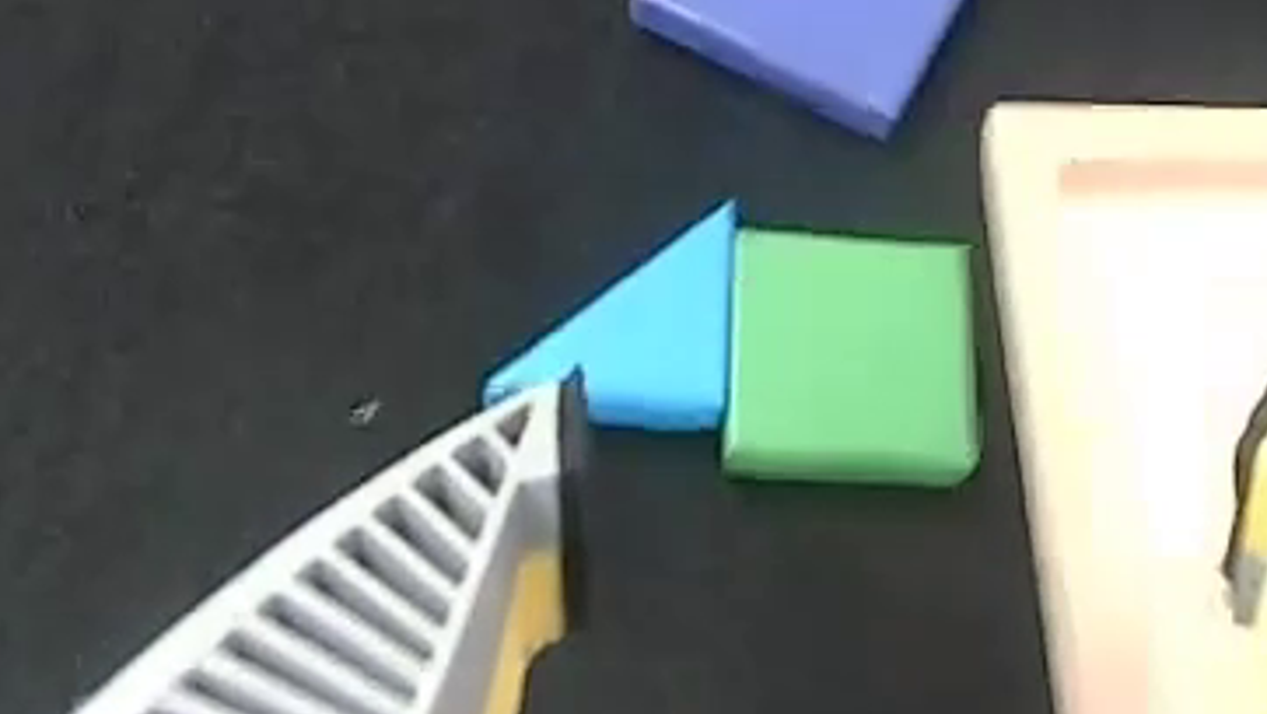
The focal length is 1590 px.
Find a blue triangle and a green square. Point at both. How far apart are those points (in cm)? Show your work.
Blue triangle: at (649, 341), depth ≈ 22.7 cm
Green square: at (852, 330), depth ≈ 22.9 cm
Difference in the image plane ≈ 2.9 cm
Depth difference = 22.9 - 22.7 = 0.2 cm
Total distance = √(difference in the image plane² + depth difference²) = √(2.9² + 0.2²) = 2.9 cm
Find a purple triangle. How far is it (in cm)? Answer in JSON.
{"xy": [834, 26], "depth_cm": 25.8}
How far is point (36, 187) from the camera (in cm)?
24.1
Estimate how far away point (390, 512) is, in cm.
11.0
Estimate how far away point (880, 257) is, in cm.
23.6
